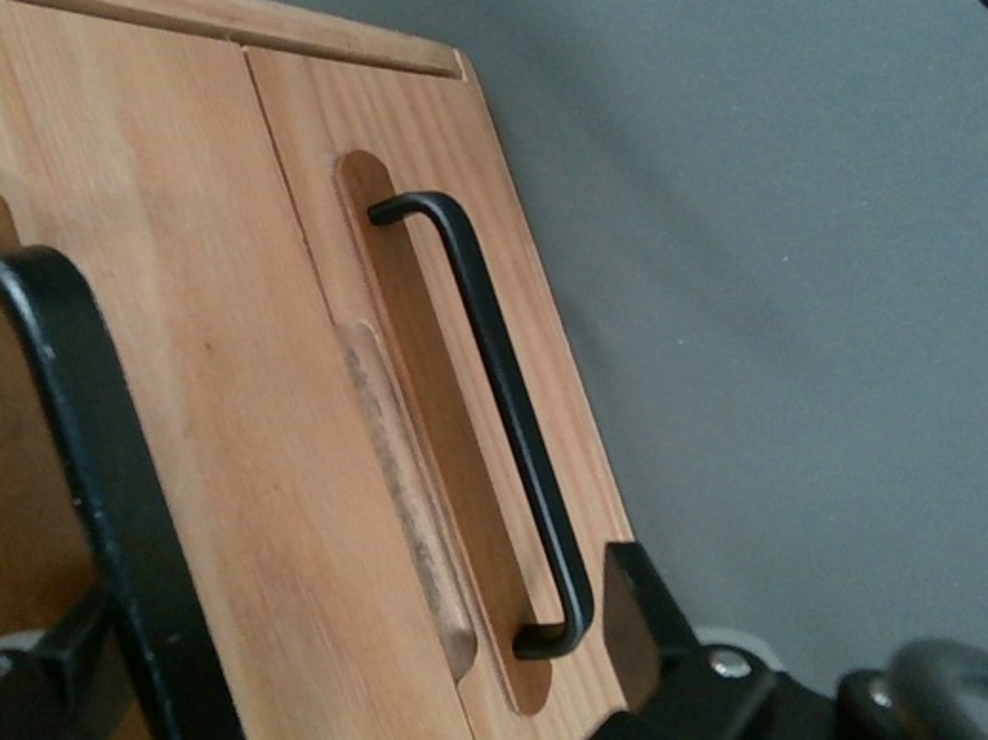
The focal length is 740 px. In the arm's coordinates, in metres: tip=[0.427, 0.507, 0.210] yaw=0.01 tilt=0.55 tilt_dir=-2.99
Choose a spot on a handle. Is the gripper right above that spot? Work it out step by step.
Handle: at (537, 643)
Going straight down, the gripper lands at: (379, 555)
Error right in the image ~ 0.001 m
Error up in the image ~ -0.077 m
Image right, in the arm's axes = (cos(yaw), sin(yaw)) = (cos(0.01), sin(0.01)) = (1.000, 0.010)
Image up, in the arm's axes = (-sin(yaw), cos(yaw)) = (-0.010, 1.000)
Move = error right * image right + error up * image up = 0.001 * (1.000, 0.010) + (-0.077) * (-0.010, 1.000) = (0.002, -0.077) m
Target = tip + move = (0.427, 0.507) + (0.002, -0.077) = (0.429, 0.430) m
Distance to move = sqrt(0.002**2 + (-0.077)**2) = 0.077 m
Lined up (within 0.02 m)? 0.077 >= 0.02, so no
